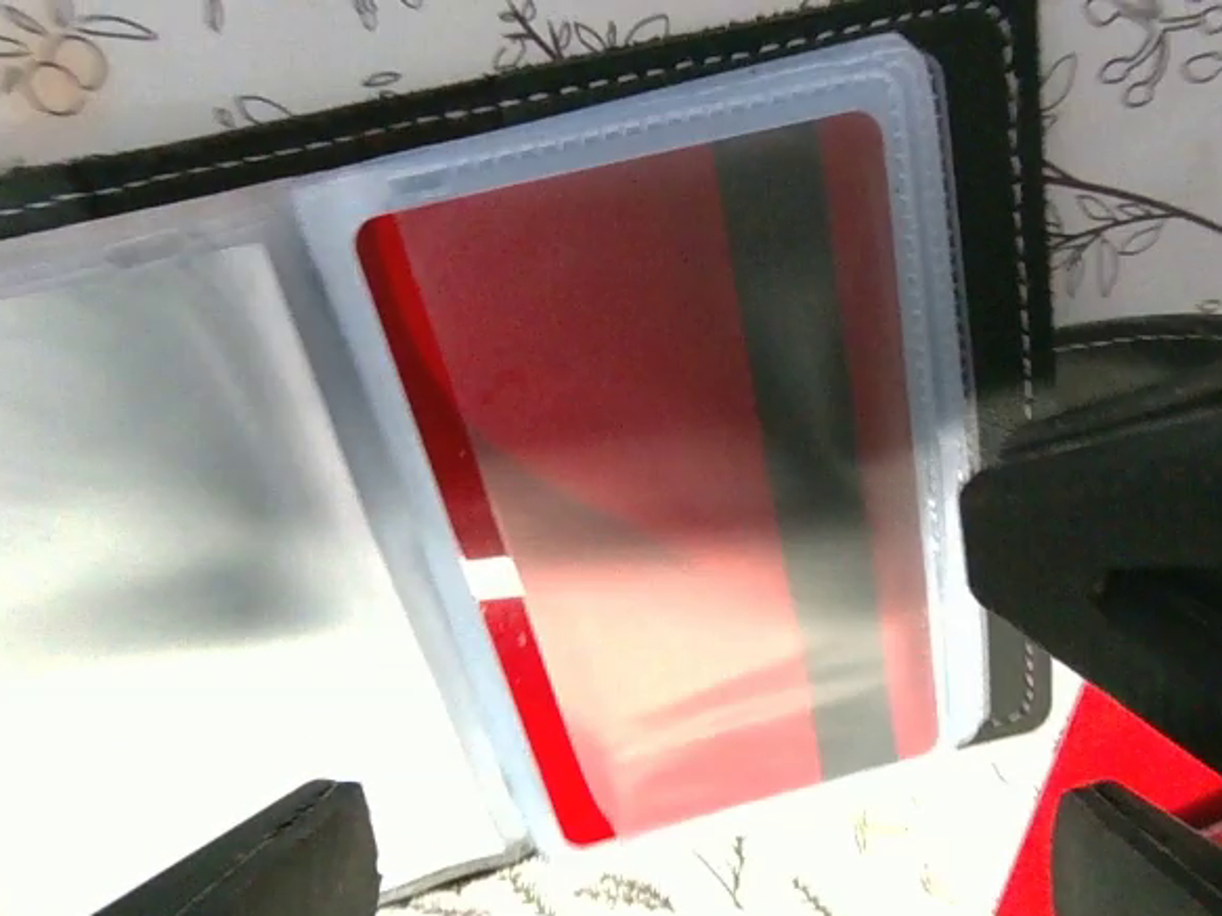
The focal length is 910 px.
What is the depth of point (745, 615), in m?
0.11
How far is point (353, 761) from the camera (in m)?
0.12
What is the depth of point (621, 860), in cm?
14.6
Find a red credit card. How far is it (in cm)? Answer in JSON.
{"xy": [640, 309], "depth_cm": 9.6}
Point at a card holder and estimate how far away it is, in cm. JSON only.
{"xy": [133, 229], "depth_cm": 9.2}
